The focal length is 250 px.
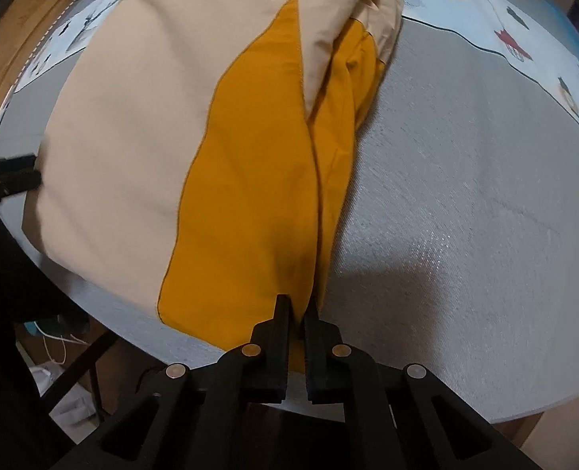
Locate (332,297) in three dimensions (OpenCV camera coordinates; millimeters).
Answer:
(27, 40, 151)

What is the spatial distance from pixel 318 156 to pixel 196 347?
0.507 feet

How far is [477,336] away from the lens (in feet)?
0.441

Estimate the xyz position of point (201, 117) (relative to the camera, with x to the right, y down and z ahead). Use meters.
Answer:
(-0.051, -0.067, 0.122)

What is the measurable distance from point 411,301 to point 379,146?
10.8 cm

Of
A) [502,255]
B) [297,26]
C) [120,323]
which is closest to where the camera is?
[297,26]

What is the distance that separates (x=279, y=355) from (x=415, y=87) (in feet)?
0.685

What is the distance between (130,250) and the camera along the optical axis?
0.437 ft

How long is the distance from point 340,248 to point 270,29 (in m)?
0.148

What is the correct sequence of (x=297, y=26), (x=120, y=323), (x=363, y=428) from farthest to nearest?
(x=120, y=323) → (x=297, y=26) → (x=363, y=428)

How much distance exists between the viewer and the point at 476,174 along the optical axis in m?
0.143

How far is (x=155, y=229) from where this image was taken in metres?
0.130

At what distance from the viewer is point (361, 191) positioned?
154 millimetres

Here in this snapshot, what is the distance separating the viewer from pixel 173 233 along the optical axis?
0.424ft

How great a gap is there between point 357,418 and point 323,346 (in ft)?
0.116

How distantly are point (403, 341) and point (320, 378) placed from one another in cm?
10.4

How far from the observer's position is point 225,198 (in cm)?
12.1

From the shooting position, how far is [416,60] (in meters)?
0.156

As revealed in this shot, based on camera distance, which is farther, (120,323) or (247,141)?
(120,323)

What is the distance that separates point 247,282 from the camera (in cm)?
12.2

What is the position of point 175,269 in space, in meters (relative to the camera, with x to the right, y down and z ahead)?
(-0.066, 0.020, 0.130)

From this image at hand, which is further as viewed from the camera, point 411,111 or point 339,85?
point 411,111

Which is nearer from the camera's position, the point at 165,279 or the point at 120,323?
the point at 165,279
